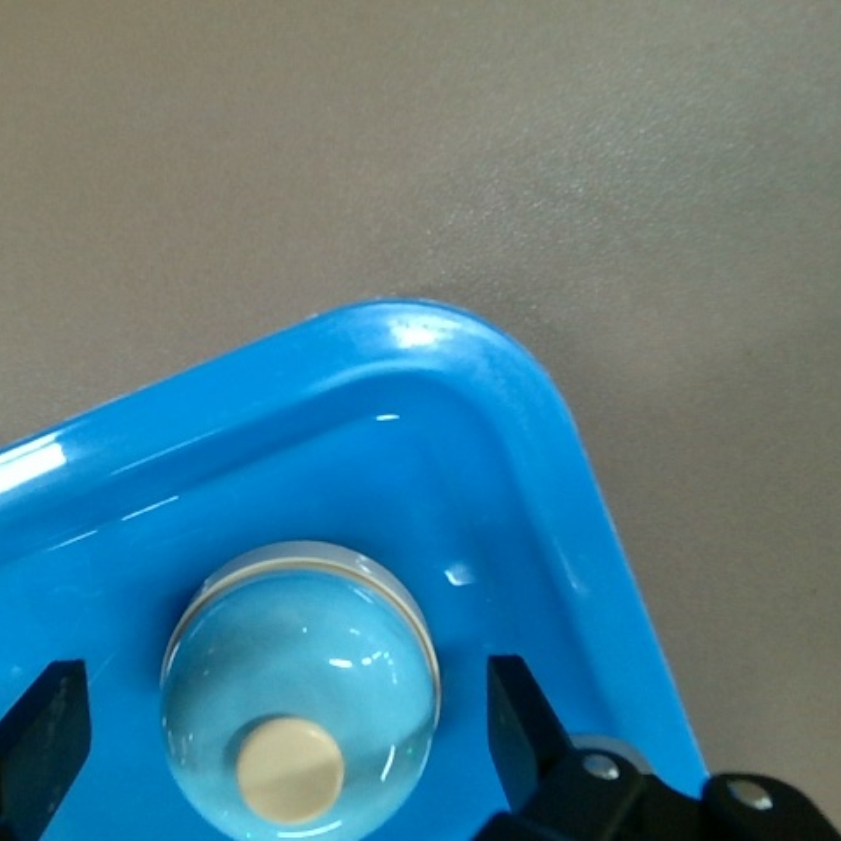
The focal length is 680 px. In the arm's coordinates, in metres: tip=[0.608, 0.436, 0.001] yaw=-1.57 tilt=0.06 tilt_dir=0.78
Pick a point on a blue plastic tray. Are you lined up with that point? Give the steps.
Blue plastic tray: at (395, 433)
Where the gripper would land: (287, 670)
Gap right in the picture ≈ 0.027 m
Gap up in the picture ≈ 0.058 m
Picture right, in the arm's axes = (cos(yaw), sin(yaw)) = (cos(-1.57), sin(-1.57)) = (0.001, -1.000)
Picture up, in the arm's axes = (-sin(yaw), cos(yaw)) = (1.000, 0.001)
Move = gap right × picture right + gap up × picture up = 0.027 × (0.001, -1.000) + 0.058 × (1.000, 0.001) = (0.058, -0.027) m
Goal = tip + move = (0.608, 0.436) + (0.058, -0.027) = (0.666, 0.409) m
Length of the move = √(0.058² + (-0.027)²) = 0.064 m
Lined up (within 0.02 m)? 0.064 ≥ 0.02, so no
